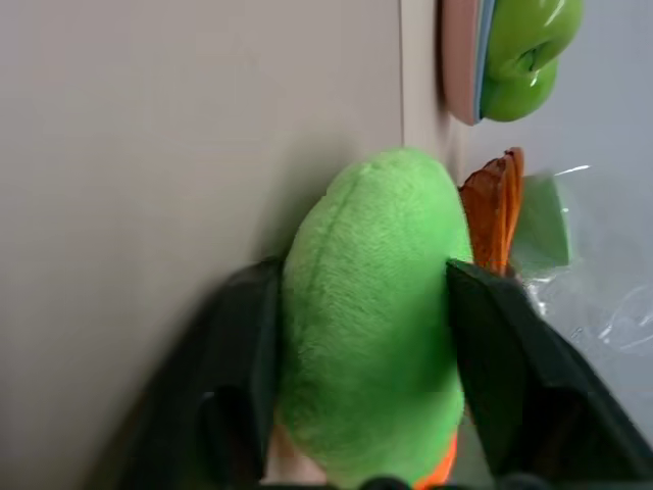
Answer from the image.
### How far is the toy seen at (367, 317) to the point at (450, 268)?
26 millimetres

### How far is the point at (314, 214) to the point at (512, 265)?
338 millimetres

### How far is the point at (146, 197) to the point at (402, 153)?
64 millimetres

### How far is the point at (349, 326) to the point at (596, 297)?
430 millimetres

### Which sits in front relative to the camera, the toy seen at (367, 317) or the point at (596, 297)?
the toy seen at (367, 317)

